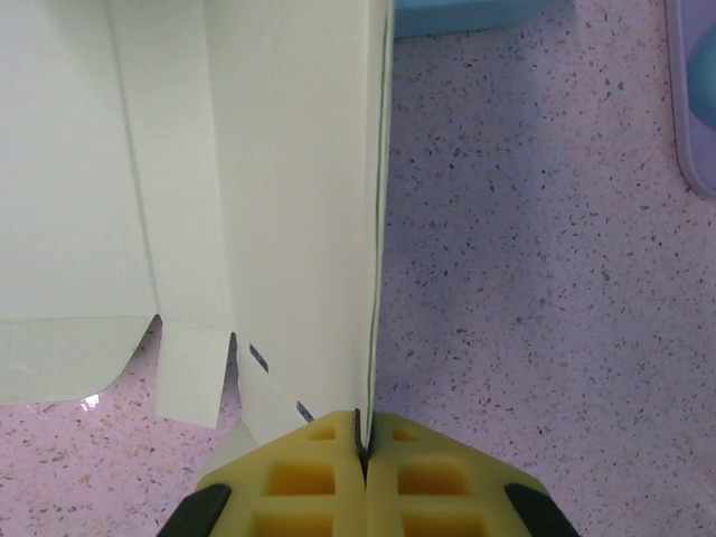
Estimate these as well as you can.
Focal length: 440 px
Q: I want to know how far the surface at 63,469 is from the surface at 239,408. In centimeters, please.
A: 9.1
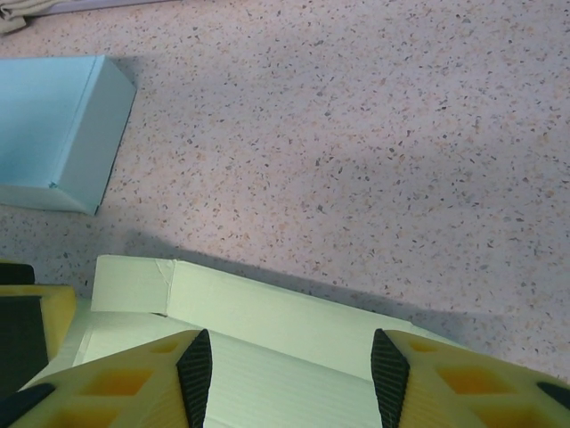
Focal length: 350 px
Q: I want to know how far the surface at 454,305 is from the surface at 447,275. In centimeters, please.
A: 1.7
